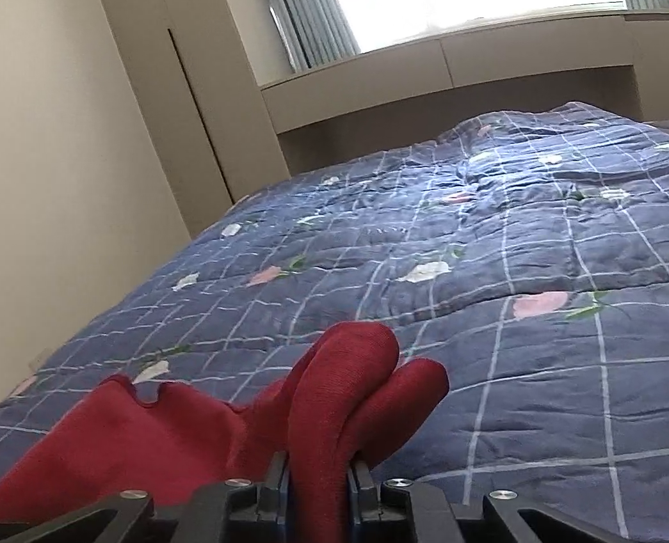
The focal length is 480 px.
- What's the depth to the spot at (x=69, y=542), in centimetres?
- 6.6 cm
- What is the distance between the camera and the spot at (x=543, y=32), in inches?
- 54.4 in
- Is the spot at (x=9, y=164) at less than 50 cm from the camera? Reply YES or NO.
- NO
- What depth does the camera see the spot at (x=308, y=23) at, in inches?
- 77.7 in
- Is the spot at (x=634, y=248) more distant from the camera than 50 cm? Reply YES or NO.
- NO
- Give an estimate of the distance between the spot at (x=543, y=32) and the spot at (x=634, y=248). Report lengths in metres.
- 1.388 m
